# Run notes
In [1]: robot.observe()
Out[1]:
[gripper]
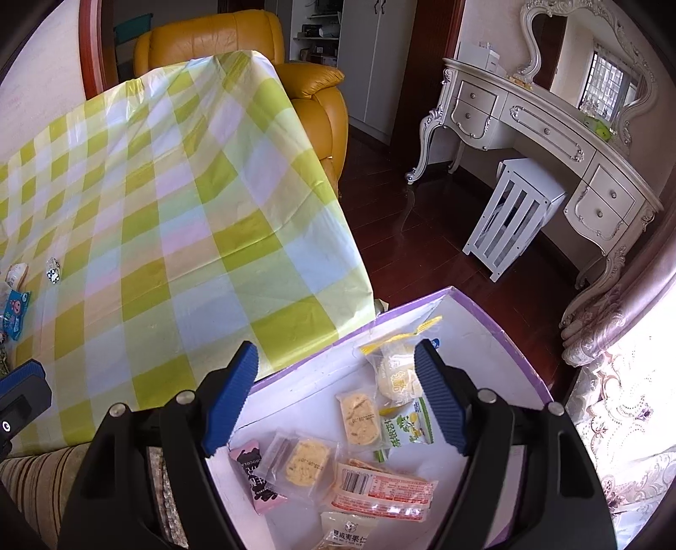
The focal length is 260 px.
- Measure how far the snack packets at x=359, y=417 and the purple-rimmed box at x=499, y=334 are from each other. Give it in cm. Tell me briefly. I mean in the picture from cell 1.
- About 17.6 cm, straight-line.
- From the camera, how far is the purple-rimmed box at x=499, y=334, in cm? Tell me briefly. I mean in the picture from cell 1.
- Around 23.2 cm.
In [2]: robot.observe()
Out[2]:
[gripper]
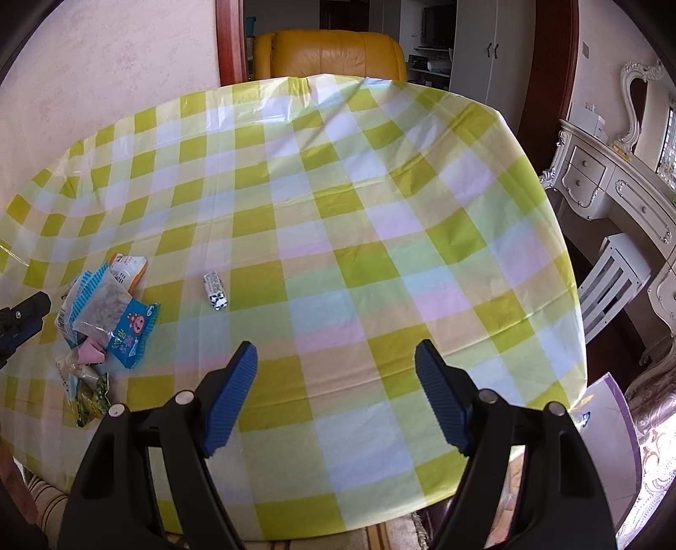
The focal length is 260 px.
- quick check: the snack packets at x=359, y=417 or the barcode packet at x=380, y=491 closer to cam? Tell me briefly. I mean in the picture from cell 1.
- The barcode packet is the nearer one.
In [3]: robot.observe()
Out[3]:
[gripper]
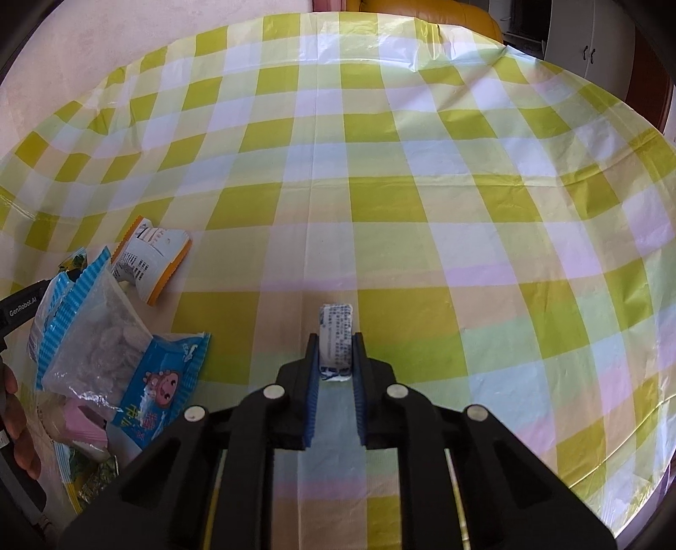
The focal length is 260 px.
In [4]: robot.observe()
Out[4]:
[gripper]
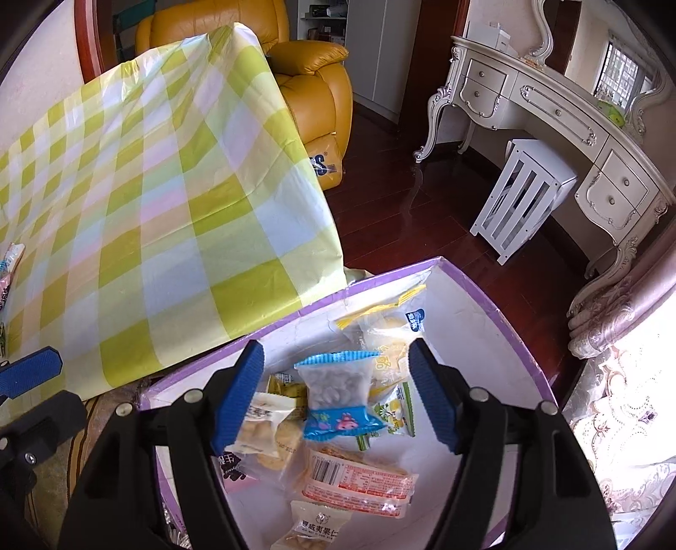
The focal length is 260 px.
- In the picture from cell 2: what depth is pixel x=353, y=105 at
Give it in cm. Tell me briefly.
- The camera is 40.4 cm from pixel x=353, y=105.
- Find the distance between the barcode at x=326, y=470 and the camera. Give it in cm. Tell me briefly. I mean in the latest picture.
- Approximately 18.9 cm.
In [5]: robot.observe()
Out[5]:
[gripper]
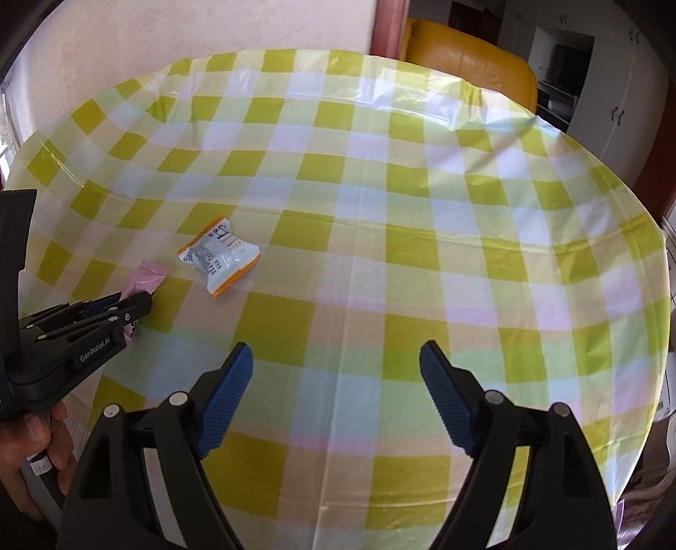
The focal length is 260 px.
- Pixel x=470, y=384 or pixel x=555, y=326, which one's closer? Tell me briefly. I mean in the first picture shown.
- Pixel x=470, y=384.
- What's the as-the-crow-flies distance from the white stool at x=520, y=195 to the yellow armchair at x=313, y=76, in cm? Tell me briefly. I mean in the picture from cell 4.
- About 91.4 cm apart.
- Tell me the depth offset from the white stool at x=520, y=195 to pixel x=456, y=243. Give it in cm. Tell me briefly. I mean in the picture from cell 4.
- I'd say 27.8 cm.
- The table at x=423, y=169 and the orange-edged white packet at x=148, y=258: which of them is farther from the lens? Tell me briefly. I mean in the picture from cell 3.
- The table is further.
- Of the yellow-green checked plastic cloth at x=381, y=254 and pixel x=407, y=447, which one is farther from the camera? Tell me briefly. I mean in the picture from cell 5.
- The yellow-green checked plastic cloth at x=381, y=254 is farther.
